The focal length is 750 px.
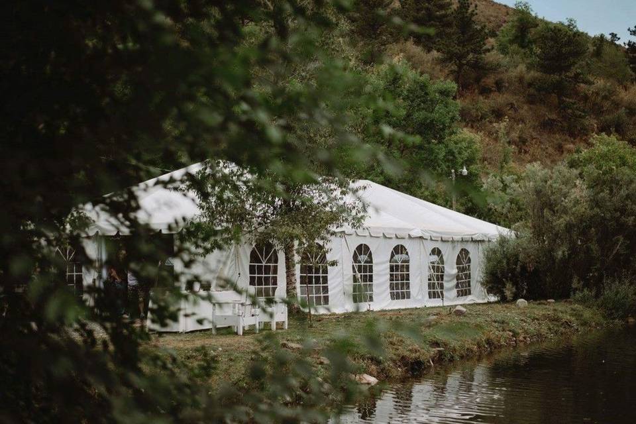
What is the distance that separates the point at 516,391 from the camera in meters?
10.6

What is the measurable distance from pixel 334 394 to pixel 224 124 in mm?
974

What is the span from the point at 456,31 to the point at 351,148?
53.7m

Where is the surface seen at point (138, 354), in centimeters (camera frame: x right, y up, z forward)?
(-60, -47, 251)

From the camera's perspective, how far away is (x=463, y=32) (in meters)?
53.7

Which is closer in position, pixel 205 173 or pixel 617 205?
pixel 205 173

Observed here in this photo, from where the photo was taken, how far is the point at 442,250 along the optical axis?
22.8m

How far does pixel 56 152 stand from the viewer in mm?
2250

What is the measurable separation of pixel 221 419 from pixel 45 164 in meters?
1.15

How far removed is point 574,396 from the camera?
34.0 feet

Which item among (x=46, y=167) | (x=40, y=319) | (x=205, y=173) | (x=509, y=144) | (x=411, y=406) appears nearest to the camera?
(x=46, y=167)

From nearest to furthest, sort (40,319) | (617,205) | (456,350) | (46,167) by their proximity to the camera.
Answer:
(46,167), (40,319), (456,350), (617,205)

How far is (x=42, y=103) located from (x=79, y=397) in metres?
0.91

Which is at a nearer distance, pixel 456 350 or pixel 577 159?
pixel 456 350

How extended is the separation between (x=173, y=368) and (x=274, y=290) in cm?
1520

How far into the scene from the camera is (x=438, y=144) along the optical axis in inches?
1348

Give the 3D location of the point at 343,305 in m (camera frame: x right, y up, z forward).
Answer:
(0.64, -2.35, 19.03)

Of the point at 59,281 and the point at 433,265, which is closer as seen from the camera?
the point at 59,281

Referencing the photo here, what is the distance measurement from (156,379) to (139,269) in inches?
13.9

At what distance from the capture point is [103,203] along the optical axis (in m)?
2.54

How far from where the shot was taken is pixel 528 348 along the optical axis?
15.7 metres

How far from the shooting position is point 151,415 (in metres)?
2.16

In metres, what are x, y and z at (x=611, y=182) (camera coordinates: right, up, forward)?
(9.03, 0.91, 23.14)
